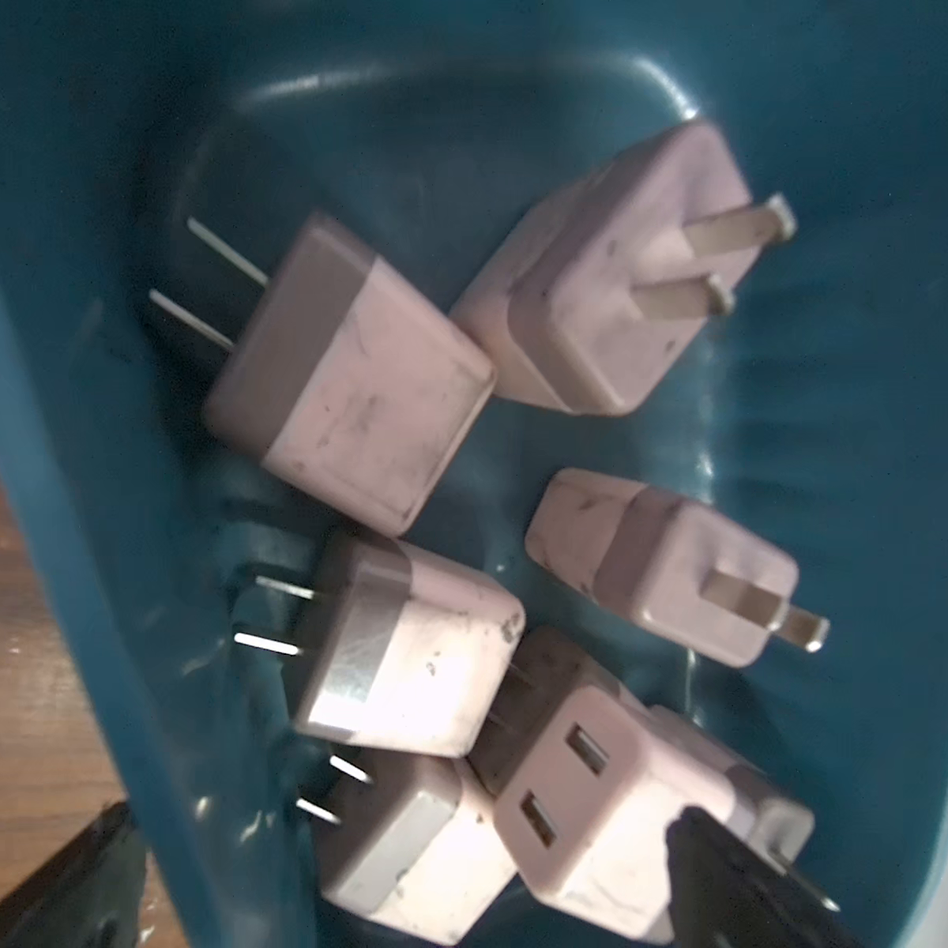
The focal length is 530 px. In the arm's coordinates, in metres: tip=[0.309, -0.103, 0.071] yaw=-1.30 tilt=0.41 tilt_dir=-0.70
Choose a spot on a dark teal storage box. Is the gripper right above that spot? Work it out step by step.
Dark teal storage box: at (848, 412)
Spot straight below the gripper: (369, 728)
Offset right in the picture ≈ 0.115 m
Offset up in the picture ≈ 0.057 m
Picture right, in the arm's axes = (cos(yaw), sin(yaw)) = (cos(-1.30), sin(-1.30)) = (0.267, -0.964)
Picture up, in the arm's axes = (-sin(yaw), cos(yaw)) = (0.964, 0.267)
Move = offset right · picture right + offset up · picture up = 0.115 · (0.267, -0.964) + 0.057 · (0.964, 0.267) = (0.086, -0.096) m
Target = tip + move = (0.309, -0.103) + (0.086, -0.096) = (0.395, -0.199) m
Distance to move = √(0.086² + (-0.096)²) = 0.129 m
Lined up (within 0.02 m)? 0.129 ≥ 0.02, so no
